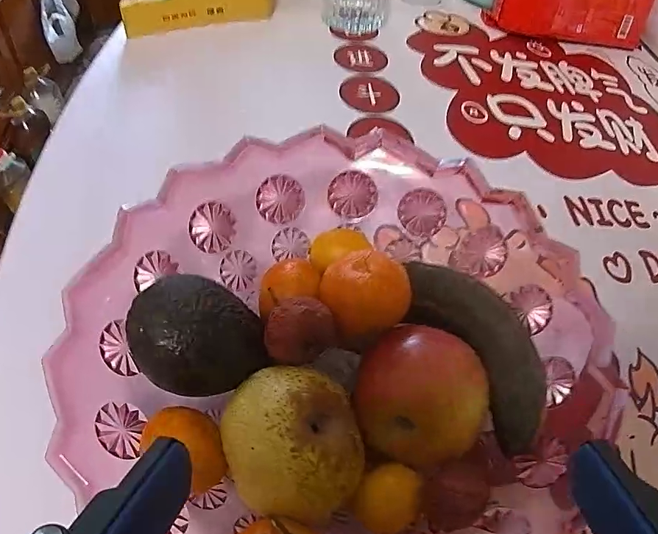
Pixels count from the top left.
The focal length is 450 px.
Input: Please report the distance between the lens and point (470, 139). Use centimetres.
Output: Looks like 38.0 cm.
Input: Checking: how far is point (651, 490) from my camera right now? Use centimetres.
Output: Approximately 7.0 cm.
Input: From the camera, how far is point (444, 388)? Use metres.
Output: Around 0.193 m.
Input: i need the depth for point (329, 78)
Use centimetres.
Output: 41.9 cm.
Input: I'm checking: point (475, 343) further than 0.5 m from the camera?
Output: No
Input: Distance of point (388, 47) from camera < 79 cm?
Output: Yes
